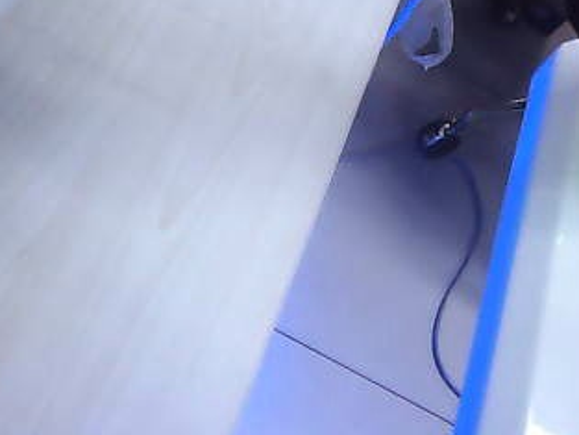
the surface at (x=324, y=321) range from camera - 47.2 in
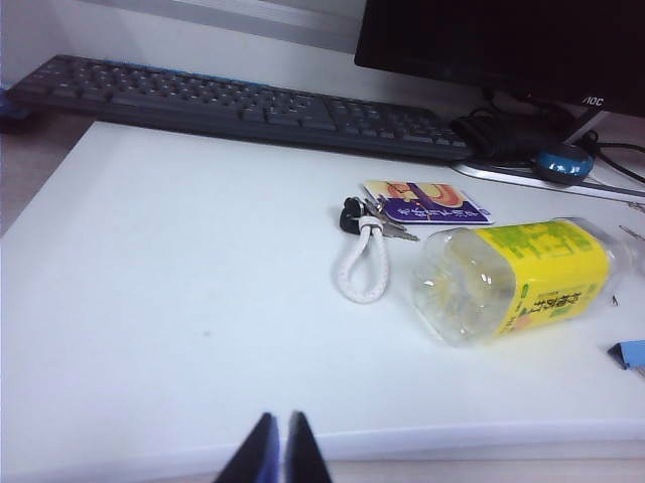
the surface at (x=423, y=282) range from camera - 11.0 in
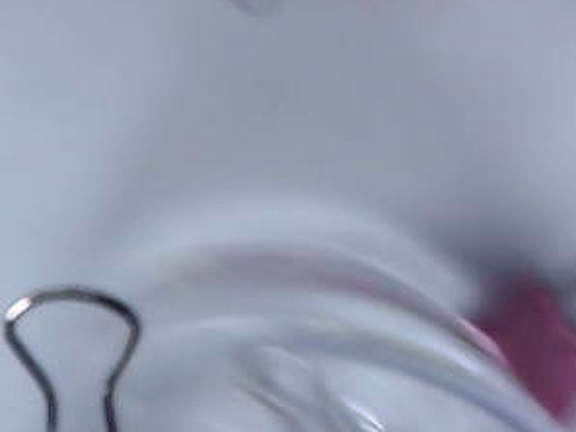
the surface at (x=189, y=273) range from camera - 7.0 in
